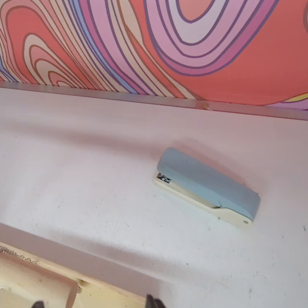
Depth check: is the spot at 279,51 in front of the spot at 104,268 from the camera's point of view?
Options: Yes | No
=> No
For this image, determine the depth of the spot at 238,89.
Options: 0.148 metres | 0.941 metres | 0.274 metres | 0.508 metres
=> 0.508 metres
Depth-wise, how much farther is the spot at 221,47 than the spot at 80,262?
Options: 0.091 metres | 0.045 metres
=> 0.091 metres
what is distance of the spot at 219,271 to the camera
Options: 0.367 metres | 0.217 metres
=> 0.367 metres
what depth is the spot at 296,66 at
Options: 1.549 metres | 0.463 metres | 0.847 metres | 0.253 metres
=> 0.463 metres
